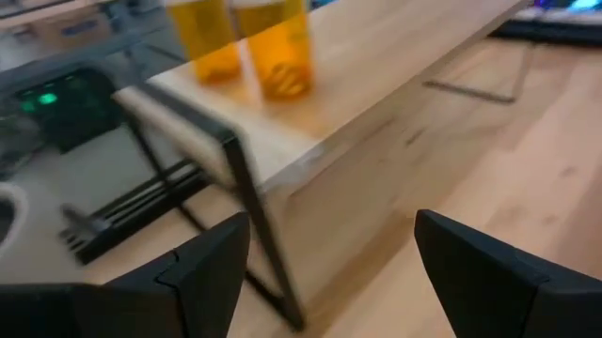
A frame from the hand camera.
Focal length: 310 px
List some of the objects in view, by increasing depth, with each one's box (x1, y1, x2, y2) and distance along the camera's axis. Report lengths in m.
orange transparent cup: [232, 0, 313, 100], 0.177 m
orange transparent cup: [165, 0, 241, 84], 0.218 m
black electronic device: [13, 67, 124, 152], 2.164 m
cardboard box: [32, 6, 112, 51], 2.440 m

